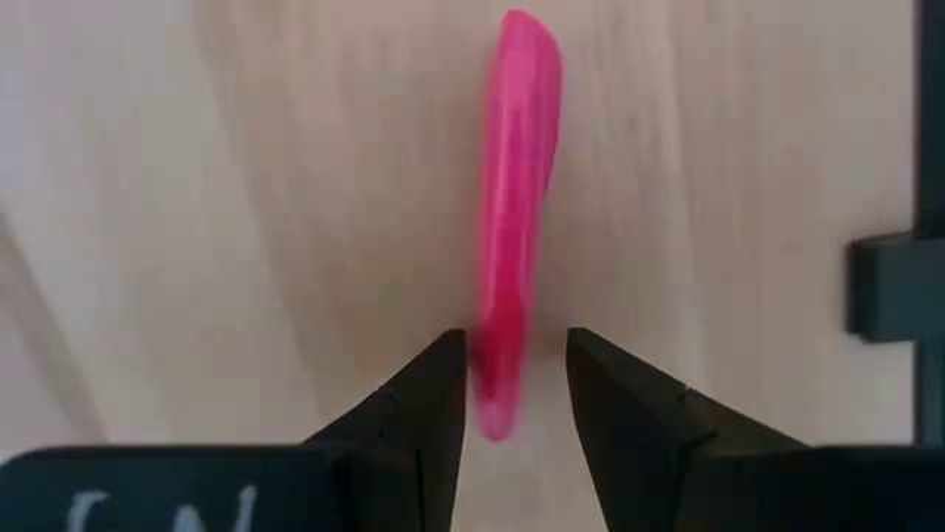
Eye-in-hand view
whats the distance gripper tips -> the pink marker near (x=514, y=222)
It's 0.031 meters.

